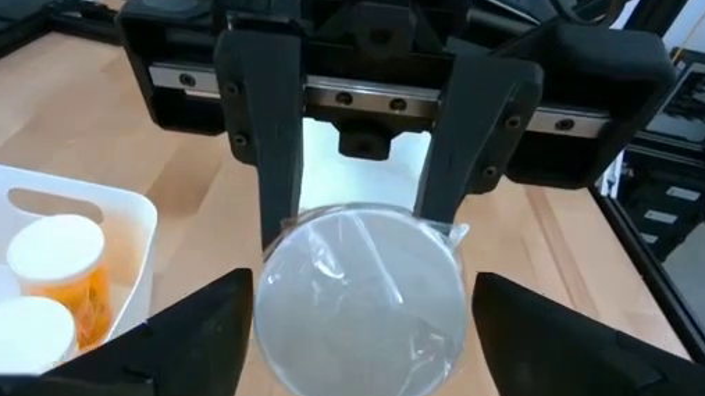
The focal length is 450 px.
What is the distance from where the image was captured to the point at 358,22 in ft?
0.51

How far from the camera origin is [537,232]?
46.9 cm

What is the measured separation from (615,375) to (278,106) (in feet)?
0.37

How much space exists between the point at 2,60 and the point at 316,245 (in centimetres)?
59.2

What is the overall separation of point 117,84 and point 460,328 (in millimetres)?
537

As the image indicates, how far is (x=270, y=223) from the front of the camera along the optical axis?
125mm

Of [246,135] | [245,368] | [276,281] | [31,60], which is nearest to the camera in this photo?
[276,281]

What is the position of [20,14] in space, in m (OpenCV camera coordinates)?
(-0.428, -0.237, 0.557)

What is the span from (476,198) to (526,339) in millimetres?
423

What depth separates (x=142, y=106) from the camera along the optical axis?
1.592 feet

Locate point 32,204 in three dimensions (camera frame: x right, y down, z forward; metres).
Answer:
(-0.199, 0.004, 0.267)

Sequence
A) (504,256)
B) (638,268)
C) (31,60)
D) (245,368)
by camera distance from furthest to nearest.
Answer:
(31,60), (638,268), (504,256), (245,368)

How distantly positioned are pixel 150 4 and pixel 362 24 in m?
0.07

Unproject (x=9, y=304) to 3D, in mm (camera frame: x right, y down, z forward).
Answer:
(-156, 49, 192)

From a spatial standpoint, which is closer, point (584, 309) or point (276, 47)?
point (276, 47)

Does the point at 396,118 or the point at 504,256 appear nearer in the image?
the point at 396,118

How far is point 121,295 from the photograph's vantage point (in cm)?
26.4

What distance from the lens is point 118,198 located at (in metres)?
0.25

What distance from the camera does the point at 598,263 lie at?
45.2 cm

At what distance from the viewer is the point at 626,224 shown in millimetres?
515

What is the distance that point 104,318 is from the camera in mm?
243

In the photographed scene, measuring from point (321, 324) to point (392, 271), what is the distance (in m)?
0.02

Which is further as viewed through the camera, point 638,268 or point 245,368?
point 638,268
